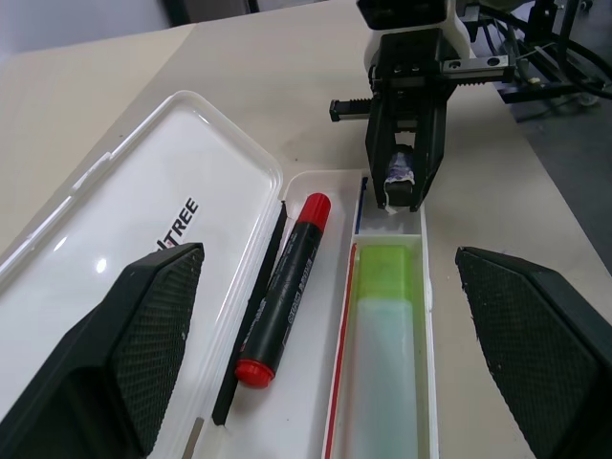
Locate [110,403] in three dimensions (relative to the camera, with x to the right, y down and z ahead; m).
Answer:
(-0.031, 0.028, 0.060)

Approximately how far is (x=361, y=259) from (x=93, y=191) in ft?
0.44

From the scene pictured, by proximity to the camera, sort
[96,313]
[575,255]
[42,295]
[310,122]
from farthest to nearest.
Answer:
[310,122]
[575,255]
[42,295]
[96,313]

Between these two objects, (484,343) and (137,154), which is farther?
(137,154)

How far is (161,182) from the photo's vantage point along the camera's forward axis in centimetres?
19.7

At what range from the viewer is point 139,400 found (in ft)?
0.21

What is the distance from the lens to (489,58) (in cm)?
20.4

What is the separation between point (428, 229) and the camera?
22.0 centimetres

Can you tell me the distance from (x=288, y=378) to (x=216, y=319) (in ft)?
0.14

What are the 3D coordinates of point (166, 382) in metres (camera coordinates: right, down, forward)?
(-0.028, 0.031, 0.076)

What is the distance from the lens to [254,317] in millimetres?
197

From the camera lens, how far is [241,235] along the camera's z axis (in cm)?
22.0

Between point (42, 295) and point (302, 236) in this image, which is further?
point (302, 236)

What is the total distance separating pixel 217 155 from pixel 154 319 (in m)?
0.18

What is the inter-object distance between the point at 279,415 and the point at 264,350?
2.9 centimetres

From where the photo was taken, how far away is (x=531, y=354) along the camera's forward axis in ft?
0.23

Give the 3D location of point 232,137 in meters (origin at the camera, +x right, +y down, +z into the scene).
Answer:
(-0.048, -0.062, 0.251)

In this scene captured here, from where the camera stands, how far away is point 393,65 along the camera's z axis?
8.49 inches

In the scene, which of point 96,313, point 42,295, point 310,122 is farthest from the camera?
point 310,122

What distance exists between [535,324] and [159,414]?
7.3 cm

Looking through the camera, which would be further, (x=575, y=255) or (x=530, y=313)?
(x=575, y=255)

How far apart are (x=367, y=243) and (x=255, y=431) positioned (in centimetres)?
11.0

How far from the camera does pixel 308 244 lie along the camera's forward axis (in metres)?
0.22
